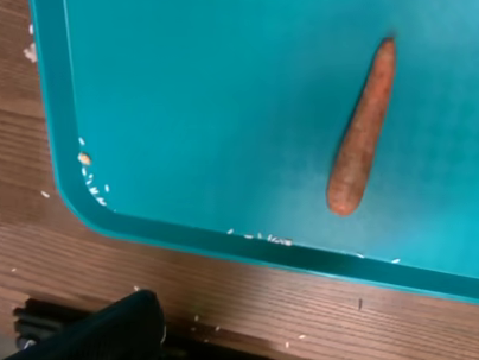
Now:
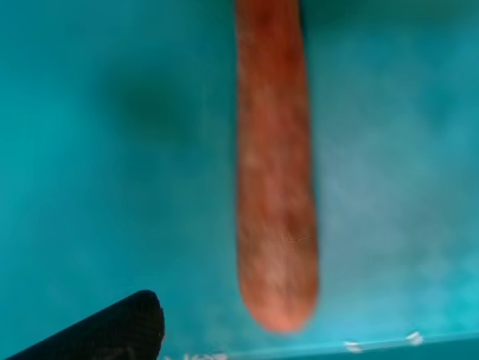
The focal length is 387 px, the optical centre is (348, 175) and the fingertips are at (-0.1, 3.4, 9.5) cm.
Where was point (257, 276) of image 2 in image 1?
[341, 176]
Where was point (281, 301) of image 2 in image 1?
[347, 192]
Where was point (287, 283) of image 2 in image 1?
[353, 184]
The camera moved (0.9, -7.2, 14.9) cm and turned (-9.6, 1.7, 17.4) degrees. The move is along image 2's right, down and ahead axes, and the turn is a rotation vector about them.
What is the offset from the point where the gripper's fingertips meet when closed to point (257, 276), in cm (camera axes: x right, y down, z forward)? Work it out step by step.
Same point in image 1: (341, 176)
Lens distortion: small
Corrected for the turn = (341, 176) rotated by (9.6, -1.7, -17.4) degrees = (320, 115)
Disparity in y = 115 - 276 = -161 px
Pixels from centre = 115 - 175 = -60 px
Depth = (focal length × move down - pixels from centre × move ahead) / disparity = (387 × (-7.2) - (-60) × 14.9) / (-161) = (-2786.4 - (-894)) / (-161) = -1892.4 / (-161) = 11.8 cm
Right of the camera = (x - centre x) × depth / focal length = (257 - 348) × 11.8 / 387 = -2.8 cm
Down from the camera = (y - centre y) × depth / focal length = (276 - 175) × 11.8 / 387 = 3.1 cm
Offset = (right, down, depth) - fingertips = (-2.8, 3.1, 11.8) - (-0.1, 3.4, 9.5) = (-2.7, -0.3, 2.3) cm
Is that point where the fingertips would close? no
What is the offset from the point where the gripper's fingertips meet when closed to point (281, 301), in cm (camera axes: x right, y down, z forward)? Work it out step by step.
Same point in image 1: (347, 192)
Lens distortion: small
Corrected for the turn = (347, 192) rotated by (9.6, -1.7, -17.4) degrees = (331, 129)
Disparity in y = 129 - 301 = -172 px
Pixels from centre = 129 - 175 = -46 px
Depth = (focal length × move down - pixels from centre × move ahead) / disparity = (387 × (-7.2) - (-46) × 14.9) / (-172) = (-2786.4 - (-685.4)) / (-172) = -2101 / (-172) = 12.2 cm
Right of the camera = (x - centre x) × depth / focal length = (281 - 348) × 12.2 / 387 = -2.1 cm
Down from the camera = (y - centre y) × depth / focal length = (301 - 175) × 12.2 / 387 = 4.0 cm
Offset = (right, down, depth) - fingertips = (-2.1, 4.0, 12.2) - (-0.1, 3.4, 9.5) = (-2.0, 0.6, 2.7) cm
Is that point where the fingertips would close? no
